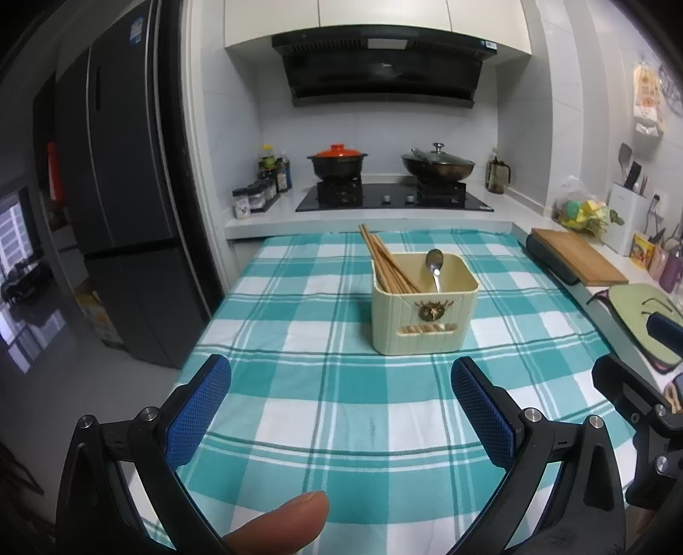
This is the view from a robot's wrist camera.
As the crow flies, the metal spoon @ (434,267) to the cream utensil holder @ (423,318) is 12.0cm.
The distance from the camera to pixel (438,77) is 84.9cm.
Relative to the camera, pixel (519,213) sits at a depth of 84.7cm.
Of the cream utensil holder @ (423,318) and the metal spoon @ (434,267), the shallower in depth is the cream utensil holder.
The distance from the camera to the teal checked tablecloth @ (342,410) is 33.6cm.
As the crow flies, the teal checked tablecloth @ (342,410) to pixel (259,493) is 16.3cm.
